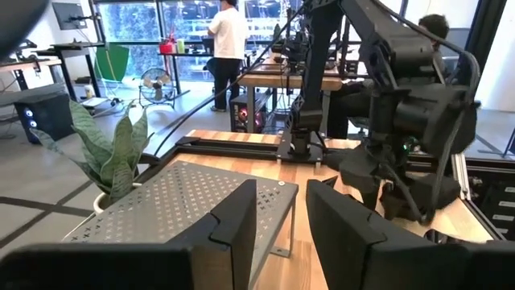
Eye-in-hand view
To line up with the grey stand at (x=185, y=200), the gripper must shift left.
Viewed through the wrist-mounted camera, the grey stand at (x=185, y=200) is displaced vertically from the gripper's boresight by 13.2 cm down.
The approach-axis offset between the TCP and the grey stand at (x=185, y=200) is 20.9 cm.
